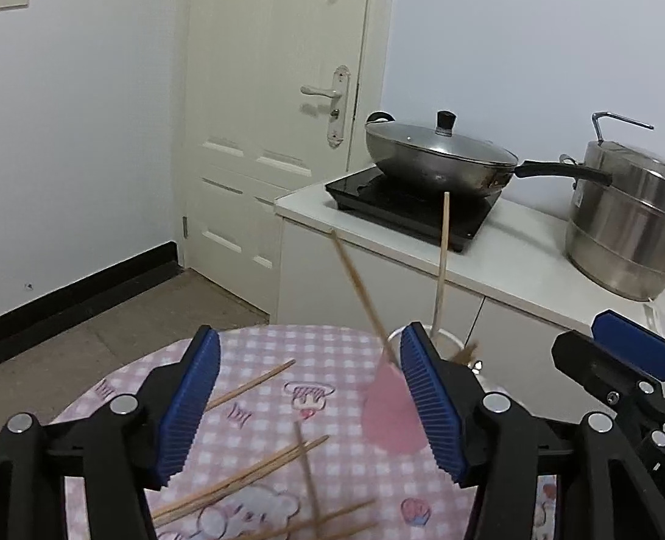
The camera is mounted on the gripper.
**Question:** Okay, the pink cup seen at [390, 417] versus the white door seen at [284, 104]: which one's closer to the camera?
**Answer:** the pink cup

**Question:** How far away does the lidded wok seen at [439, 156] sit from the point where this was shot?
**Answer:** about 23.2 inches

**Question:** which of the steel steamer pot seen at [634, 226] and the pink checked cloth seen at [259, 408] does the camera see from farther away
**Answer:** the steel steamer pot

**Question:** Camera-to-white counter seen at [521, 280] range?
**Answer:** about 21.2 inches

